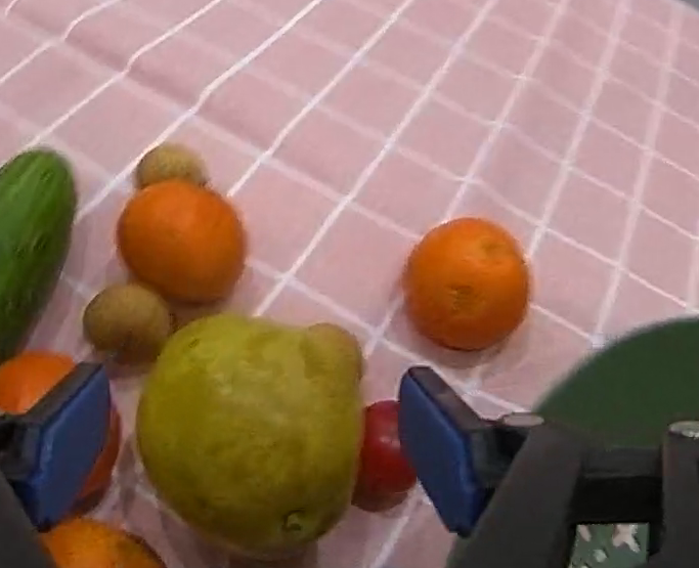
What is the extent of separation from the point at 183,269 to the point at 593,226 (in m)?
0.194

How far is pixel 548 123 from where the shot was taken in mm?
379

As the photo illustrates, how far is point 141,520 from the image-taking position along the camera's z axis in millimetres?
220

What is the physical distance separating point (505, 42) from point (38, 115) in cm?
25.8

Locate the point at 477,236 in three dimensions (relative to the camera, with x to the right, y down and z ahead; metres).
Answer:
(0.045, -0.016, 0.269)

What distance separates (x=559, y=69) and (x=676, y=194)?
101 millimetres

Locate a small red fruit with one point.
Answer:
(383,452)

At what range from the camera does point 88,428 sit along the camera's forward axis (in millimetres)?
115

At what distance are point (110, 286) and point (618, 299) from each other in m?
0.210

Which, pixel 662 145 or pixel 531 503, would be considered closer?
pixel 531 503

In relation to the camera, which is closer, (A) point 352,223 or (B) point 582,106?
(A) point 352,223

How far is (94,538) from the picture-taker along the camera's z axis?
18.1 centimetres

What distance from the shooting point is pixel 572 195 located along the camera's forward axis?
1.149 feet

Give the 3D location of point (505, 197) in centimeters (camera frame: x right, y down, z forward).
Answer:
(7.0, -3.8, 33.9)

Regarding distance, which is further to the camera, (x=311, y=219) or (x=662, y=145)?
(x=662, y=145)

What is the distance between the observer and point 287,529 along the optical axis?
18.4cm

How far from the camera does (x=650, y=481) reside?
90 millimetres

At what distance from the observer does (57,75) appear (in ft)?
1.051
